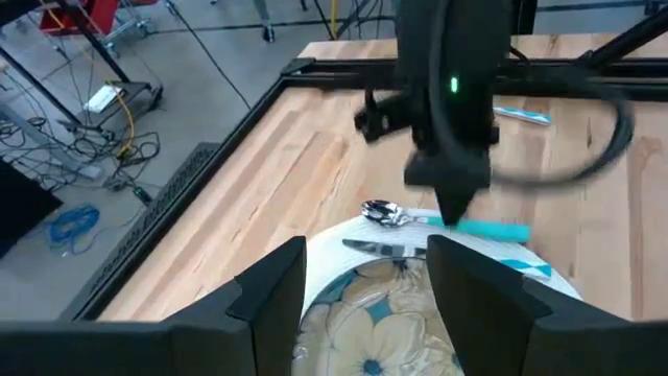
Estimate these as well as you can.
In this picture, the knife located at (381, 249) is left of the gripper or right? right
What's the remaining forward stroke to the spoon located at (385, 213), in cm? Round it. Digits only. 30
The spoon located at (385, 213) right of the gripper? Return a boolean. true
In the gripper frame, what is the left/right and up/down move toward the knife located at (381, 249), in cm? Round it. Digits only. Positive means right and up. (4, -15)
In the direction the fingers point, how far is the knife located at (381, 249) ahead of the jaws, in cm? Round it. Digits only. 27
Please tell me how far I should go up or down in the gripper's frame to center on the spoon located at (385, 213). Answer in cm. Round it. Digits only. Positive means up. -12
